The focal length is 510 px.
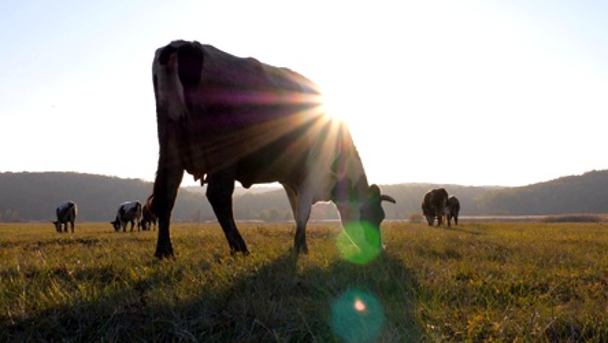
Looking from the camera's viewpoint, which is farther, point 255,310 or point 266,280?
point 266,280

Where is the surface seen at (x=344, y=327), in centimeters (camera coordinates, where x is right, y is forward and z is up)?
(27, 335, -104)

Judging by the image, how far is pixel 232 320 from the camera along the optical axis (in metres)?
3.38

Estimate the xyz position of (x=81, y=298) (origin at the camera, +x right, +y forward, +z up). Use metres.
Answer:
(-1.69, 4.01, -0.97)

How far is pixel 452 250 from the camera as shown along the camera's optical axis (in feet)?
31.3

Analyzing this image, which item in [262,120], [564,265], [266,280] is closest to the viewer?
[266,280]

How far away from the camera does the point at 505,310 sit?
3684 millimetres

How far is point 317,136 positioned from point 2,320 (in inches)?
264

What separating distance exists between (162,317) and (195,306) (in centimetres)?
42

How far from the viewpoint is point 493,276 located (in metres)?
5.75

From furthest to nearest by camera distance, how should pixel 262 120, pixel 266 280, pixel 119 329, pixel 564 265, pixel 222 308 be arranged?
pixel 262 120
pixel 564 265
pixel 266 280
pixel 222 308
pixel 119 329

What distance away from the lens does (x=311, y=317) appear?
11.5 feet

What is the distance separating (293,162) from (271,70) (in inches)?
65.7

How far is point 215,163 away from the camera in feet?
26.4

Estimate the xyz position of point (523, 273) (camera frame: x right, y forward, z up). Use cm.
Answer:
(269, 597, -125)

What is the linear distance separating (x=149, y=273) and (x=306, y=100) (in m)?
4.87

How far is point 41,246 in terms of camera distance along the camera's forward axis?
12724mm

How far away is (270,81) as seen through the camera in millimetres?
8923

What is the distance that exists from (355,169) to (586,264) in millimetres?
4863

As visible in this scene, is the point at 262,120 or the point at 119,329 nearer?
the point at 119,329

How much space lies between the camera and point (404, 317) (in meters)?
3.55

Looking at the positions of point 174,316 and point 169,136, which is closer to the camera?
point 174,316

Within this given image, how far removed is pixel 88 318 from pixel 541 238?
1474 cm
